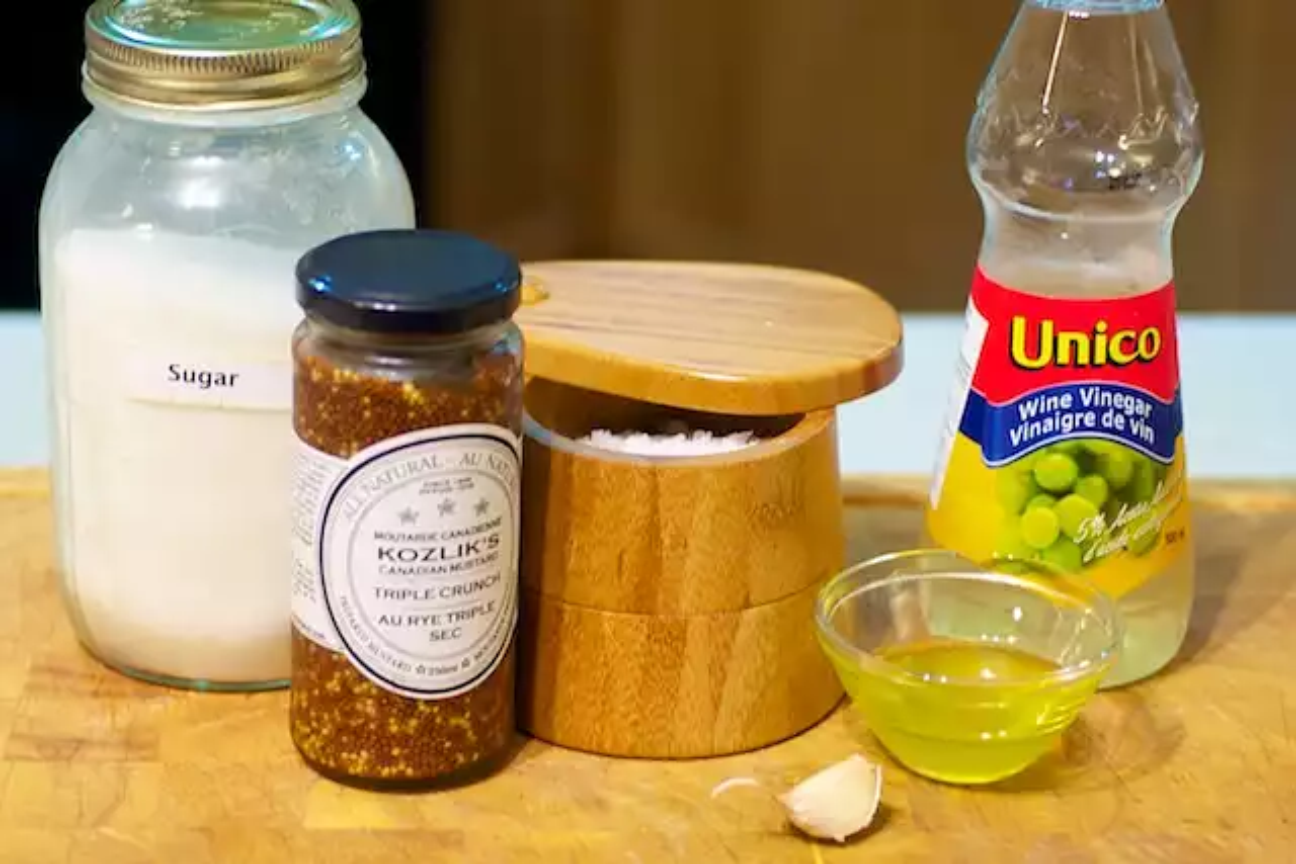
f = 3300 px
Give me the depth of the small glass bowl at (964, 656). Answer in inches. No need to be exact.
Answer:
34
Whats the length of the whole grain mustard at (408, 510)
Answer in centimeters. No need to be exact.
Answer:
13
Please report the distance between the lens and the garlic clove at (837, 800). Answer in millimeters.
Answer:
809
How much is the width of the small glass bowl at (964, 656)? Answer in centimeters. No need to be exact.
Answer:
7
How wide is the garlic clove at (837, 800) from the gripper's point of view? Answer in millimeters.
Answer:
17
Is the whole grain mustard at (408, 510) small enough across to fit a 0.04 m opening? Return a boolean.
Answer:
false
